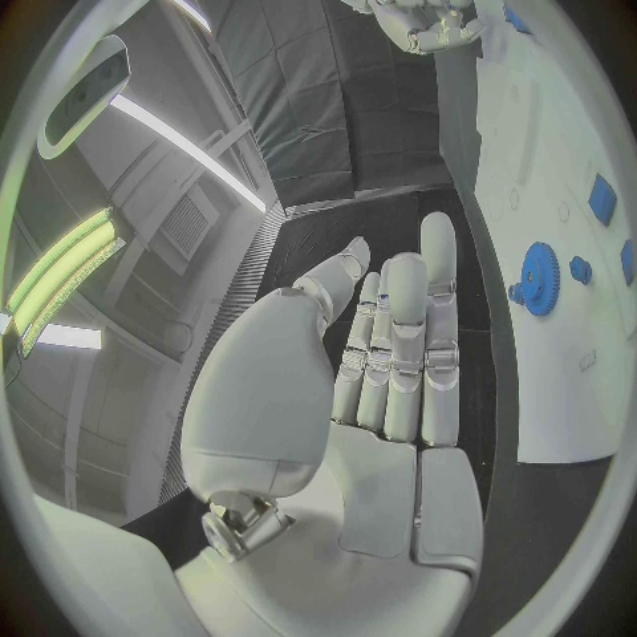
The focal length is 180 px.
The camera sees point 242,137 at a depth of 1968 millimetres.
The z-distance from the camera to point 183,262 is 1869 millimetres.
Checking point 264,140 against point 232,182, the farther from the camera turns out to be point 232,182.
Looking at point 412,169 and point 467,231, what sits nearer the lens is point 467,231.
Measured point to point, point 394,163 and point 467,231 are 594 millimetres apart.
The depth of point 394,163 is 978 millimetres.
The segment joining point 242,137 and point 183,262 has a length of 1654 millimetres.
